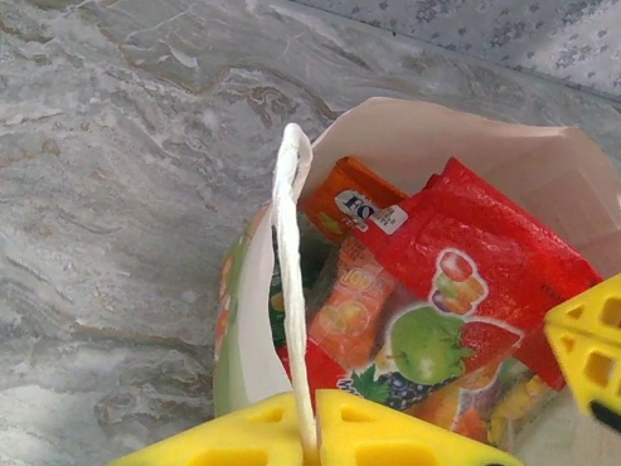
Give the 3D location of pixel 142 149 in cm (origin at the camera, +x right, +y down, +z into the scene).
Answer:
(-14.7, -7.4, 43.1)

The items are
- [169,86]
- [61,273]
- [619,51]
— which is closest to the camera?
[61,273]

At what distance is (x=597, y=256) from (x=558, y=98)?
0.522 m

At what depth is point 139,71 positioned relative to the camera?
45.5cm

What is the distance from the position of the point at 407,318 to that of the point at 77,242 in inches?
10.99

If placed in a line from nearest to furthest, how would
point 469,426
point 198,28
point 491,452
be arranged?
1. point 491,452
2. point 469,426
3. point 198,28

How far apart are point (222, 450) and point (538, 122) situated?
0.689 metres

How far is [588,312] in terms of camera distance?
0.580ft

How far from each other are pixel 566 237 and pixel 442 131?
9.5cm

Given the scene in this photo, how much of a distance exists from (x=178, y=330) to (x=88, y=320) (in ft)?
0.220

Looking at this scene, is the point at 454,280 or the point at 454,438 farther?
the point at 454,280

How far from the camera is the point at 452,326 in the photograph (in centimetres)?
21.9

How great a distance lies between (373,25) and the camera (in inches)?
24.35

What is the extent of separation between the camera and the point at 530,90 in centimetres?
67.7

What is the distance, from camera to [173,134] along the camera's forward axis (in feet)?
1.466

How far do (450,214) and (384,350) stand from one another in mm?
68

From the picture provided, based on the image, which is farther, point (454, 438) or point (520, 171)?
point (520, 171)

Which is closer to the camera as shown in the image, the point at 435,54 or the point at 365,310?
the point at 365,310

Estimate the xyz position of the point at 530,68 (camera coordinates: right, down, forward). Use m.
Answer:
(0.315, -0.235, 0.705)

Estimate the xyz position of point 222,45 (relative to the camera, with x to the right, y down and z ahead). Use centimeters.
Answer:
(-9.0, -19.1, 50.2)

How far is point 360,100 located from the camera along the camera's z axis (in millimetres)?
549

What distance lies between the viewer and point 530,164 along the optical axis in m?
0.261

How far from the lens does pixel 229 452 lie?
7.0cm
